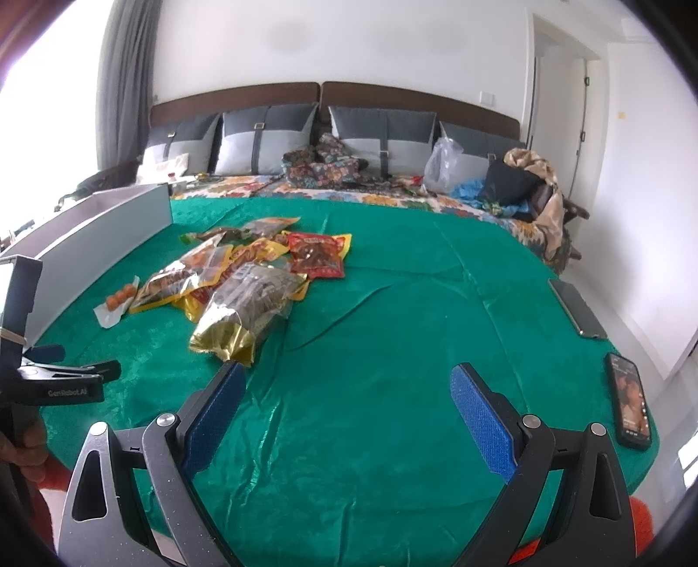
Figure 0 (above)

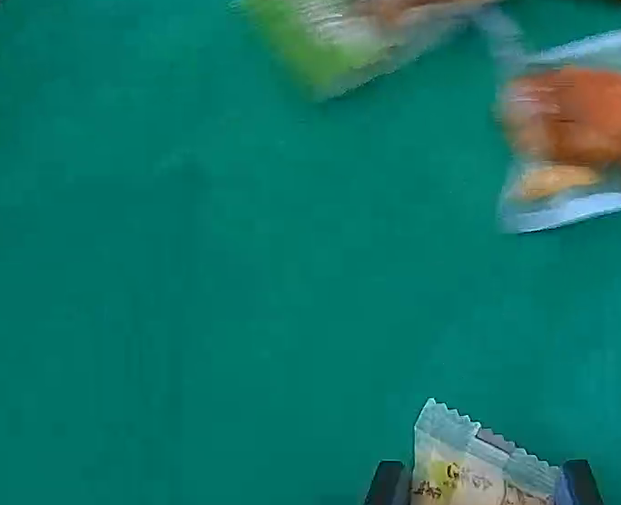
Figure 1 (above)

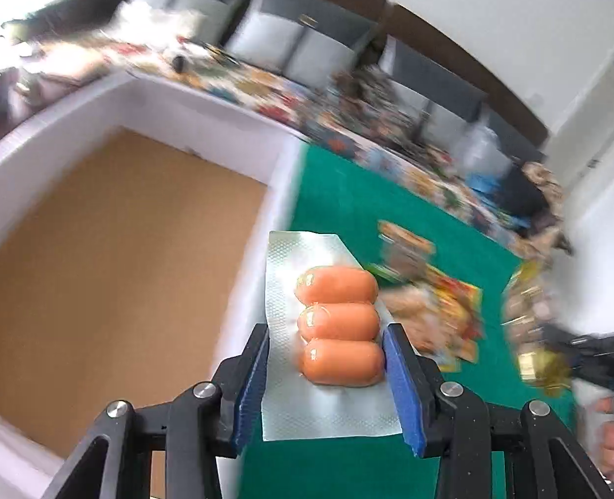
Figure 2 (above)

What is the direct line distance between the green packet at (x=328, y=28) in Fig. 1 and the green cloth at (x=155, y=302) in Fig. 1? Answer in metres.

Around 0.100 meters

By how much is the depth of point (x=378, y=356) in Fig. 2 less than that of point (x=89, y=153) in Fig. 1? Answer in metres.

0.064 meters

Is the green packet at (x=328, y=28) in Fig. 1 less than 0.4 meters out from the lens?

Yes

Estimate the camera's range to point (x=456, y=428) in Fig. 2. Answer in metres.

Around 0.057 meters

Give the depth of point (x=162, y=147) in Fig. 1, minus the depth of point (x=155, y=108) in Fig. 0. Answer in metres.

-1.037 meters

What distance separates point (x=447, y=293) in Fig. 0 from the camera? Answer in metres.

Around 0.345 meters

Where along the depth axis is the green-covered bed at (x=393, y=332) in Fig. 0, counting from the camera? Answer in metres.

Around 0.275 meters

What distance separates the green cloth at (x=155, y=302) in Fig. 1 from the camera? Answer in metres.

Around 0.146 meters

